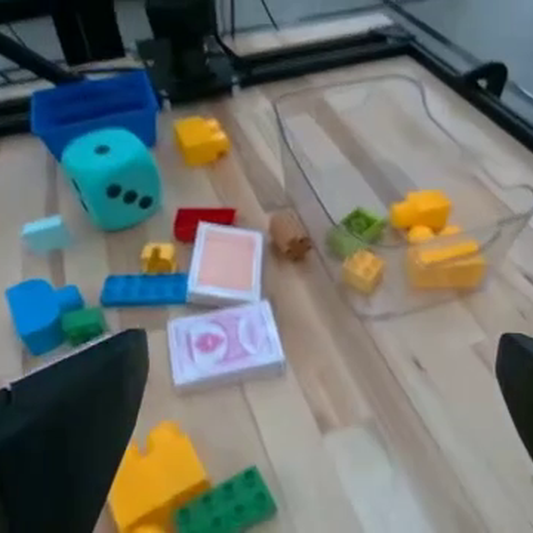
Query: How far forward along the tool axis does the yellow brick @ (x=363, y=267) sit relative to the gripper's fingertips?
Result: around 287 millimetres
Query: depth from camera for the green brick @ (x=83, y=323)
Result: around 412 millimetres
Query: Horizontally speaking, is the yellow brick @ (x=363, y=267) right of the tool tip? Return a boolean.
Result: true
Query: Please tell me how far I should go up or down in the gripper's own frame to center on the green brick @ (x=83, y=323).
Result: down: 134 millimetres
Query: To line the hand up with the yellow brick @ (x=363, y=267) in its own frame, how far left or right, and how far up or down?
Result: right: 59 millimetres, then down: 88 millimetres
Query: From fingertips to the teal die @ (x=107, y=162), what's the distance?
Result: around 442 millimetres
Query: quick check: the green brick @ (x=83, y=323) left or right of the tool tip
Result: left
